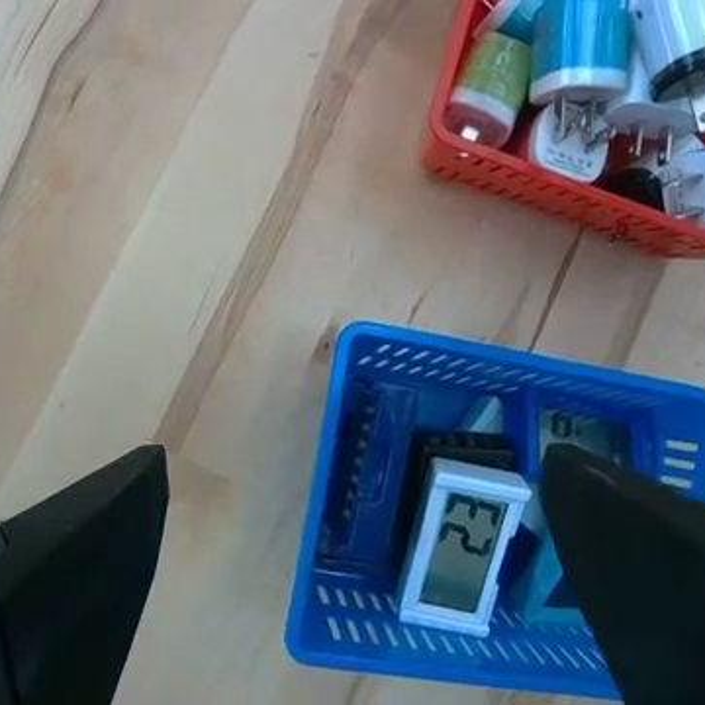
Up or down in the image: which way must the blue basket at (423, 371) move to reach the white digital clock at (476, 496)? down
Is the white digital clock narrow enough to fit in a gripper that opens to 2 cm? Nope.
